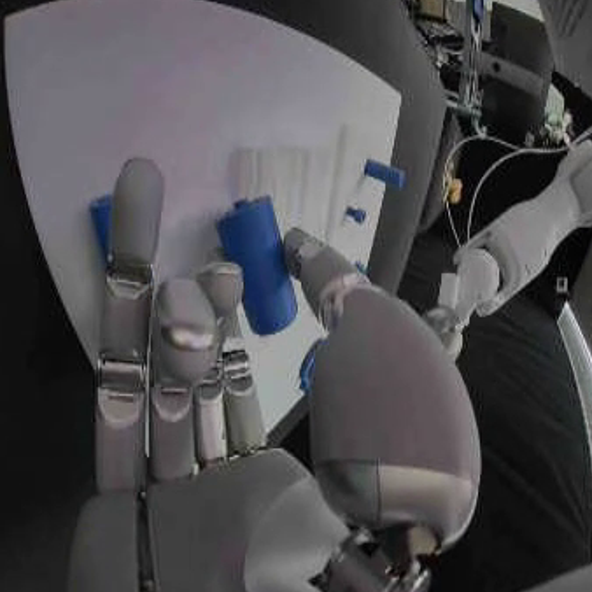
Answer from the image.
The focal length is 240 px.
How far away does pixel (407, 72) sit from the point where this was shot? The camera's distance to pixel (407, 72) comes out to 0.276 metres.
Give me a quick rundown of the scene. A grey robotic hand with metallic joints is reaching over a pale work surface with several blue parts on it. Another light-coloured robot arm is at the right, with cables and equipment in the background. The area around the surface is mostly dark.
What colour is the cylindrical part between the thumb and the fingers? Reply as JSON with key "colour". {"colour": "blue"}
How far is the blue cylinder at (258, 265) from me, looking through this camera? The blue cylinder at (258, 265) appears at a camera distance of 0.128 metres.
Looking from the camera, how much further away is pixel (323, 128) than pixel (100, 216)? From the viewpoint, pixel (323, 128) is farther than pixel (100, 216) by approximately 0.108 metres.
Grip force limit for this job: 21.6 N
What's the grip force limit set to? 21.6 N
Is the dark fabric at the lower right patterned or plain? It looks plain, with no printed pattern.
